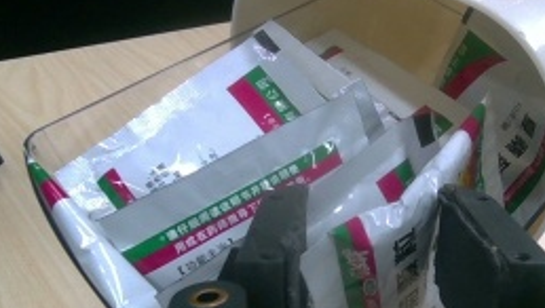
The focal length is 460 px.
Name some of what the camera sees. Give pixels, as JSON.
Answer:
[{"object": "clear plastic drawer", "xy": [63, 148]}]

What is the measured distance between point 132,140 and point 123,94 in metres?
0.016

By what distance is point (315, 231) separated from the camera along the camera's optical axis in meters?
0.096

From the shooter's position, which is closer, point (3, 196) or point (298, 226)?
point (298, 226)

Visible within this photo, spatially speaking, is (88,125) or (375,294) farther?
(88,125)

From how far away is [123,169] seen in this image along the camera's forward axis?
0.145 metres

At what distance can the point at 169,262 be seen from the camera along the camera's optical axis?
0.108 m

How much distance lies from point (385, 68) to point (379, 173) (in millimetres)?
82

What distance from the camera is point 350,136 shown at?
0.400 feet

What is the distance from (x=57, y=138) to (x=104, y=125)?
0.014 meters

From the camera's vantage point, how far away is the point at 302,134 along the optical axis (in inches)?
4.65

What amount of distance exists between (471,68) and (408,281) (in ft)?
0.383

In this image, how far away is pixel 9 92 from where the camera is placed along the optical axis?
395 mm

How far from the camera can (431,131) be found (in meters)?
0.116

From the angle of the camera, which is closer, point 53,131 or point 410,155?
point 410,155

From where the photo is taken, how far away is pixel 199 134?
0.150 meters

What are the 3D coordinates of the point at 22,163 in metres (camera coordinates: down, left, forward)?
(0.008, 0.170, 0.339)

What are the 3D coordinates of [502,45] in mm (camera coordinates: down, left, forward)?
(-41, -85, 165)
